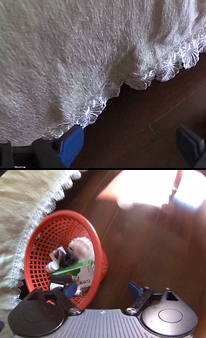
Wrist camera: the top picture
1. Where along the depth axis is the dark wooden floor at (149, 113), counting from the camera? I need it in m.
I'd estimate 0.453 m.
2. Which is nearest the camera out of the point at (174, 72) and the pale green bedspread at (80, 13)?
The pale green bedspread at (80, 13) sits closer.
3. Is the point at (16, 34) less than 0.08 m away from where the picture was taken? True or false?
false
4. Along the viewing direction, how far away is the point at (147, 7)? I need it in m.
The camera is 0.194 m from the point at (147, 7).
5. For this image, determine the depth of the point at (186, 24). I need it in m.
That's 0.264 m.
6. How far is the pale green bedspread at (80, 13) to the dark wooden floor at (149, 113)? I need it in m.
My estimate is 0.343 m.
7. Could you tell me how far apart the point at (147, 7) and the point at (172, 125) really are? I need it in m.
About 0.314 m apart.
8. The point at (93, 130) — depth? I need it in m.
I'd estimate 0.447 m.
